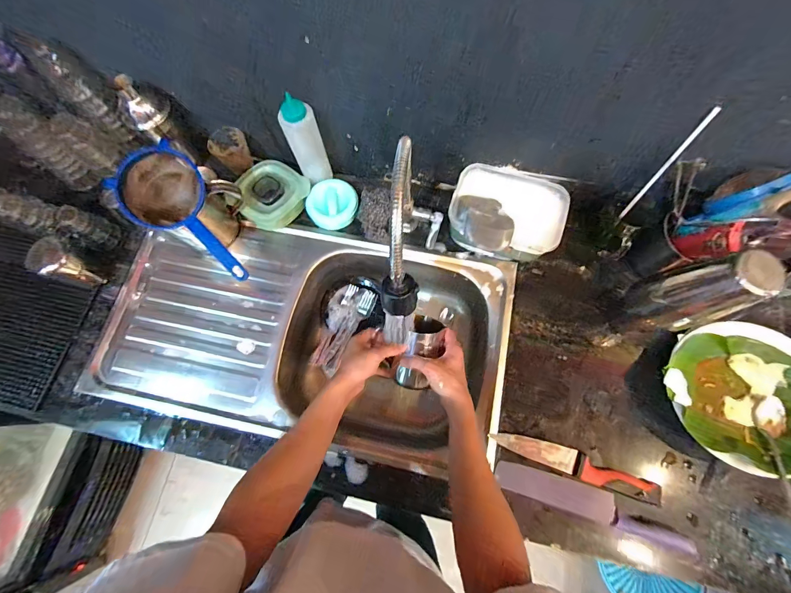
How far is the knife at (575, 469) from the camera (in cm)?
54.8
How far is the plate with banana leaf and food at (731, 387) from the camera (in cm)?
54.5
